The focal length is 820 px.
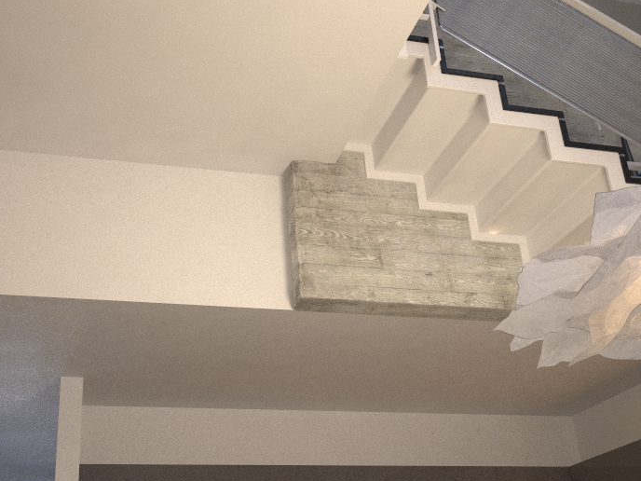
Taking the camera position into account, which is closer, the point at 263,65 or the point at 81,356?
the point at 263,65

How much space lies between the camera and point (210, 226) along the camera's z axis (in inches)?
174

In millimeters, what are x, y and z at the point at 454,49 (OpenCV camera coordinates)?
(832, -1187, 5314)

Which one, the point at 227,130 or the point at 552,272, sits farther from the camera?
the point at 227,130

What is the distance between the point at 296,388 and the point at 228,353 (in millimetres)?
876

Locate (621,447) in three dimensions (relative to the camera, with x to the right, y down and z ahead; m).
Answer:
(2.04, 1.40, 5.61)

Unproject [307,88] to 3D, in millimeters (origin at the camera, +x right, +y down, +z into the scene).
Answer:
(-63, -728, 4024)

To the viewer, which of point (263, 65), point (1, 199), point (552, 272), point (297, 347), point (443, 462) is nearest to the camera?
point (552, 272)

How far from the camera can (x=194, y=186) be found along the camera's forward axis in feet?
14.8

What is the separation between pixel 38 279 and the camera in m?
4.00

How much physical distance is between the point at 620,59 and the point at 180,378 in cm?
315

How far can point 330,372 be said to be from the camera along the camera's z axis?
5326mm

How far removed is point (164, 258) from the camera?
4258 mm

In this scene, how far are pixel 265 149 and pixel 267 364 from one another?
141 centimetres

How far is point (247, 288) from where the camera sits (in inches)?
170

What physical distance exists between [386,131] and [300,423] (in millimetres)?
2506

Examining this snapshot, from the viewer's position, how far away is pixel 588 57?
4275mm

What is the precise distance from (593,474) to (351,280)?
2.77 meters

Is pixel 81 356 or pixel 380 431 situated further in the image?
pixel 380 431

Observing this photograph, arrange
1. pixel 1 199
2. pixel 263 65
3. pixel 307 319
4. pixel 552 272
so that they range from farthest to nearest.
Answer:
1. pixel 307 319
2. pixel 1 199
3. pixel 263 65
4. pixel 552 272

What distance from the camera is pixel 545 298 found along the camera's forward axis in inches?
71.5

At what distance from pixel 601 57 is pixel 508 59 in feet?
1.80

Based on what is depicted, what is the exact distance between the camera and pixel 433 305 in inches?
174
